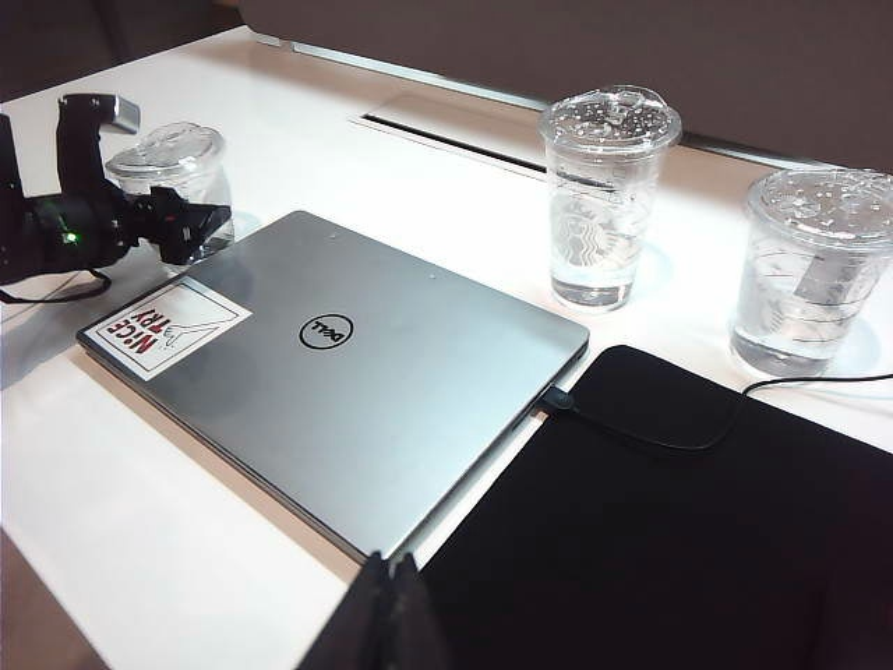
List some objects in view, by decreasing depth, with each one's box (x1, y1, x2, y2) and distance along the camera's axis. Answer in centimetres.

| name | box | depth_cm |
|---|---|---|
| silver Dell laptop | [78, 212, 587, 558] | 43.1 |
| black USB cable | [537, 373, 893, 454] | 41.8 |
| clear plastic cup | [539, 85, 681, 311] | 40.9 |
| clear plastic cup | [731, 169, 893, 375] | 36.0 |
| black desk mat | [423, 346, 893, 670] | 33.6 |

